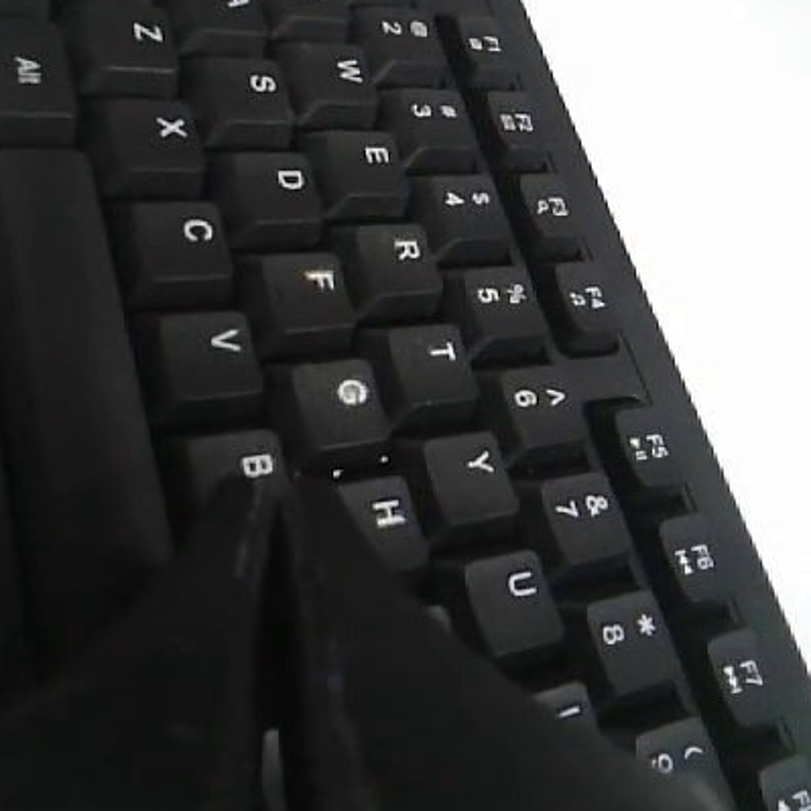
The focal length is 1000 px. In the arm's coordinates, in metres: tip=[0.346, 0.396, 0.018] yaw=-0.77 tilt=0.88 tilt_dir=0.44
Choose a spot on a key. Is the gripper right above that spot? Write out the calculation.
Key: at (240, 9)
Where the gripper would land: (235, 617)
Gap right in the picture ~ 0.001 m
Gap up in the picture ~ 0.105 m
Picture right, in the arm's axes = (cos(yaw), sin(yaw)) = (cos(-0.77), sin(-0.77)) = (0.718, -0.696)
Picture up, in the arm's axes = (-sin(yaw), cos(yaw)) = (0.696, 0.718)
Move = gap right * picture right + gap up * picture up = 0.001 * (0.718, -0.696) + 0.105 * (0.696, 0.718) = (0.074, 0.075) m
Target = tip + move = (0.346, 0.396) + (0.074, 0.075) = (0.420, 0.471) m
Length of the move = sqrt(0.074**2 + 0.075**2) = 0.105 m
Lined up (within 0.02 m)? 0.105 >= 0.02, so no
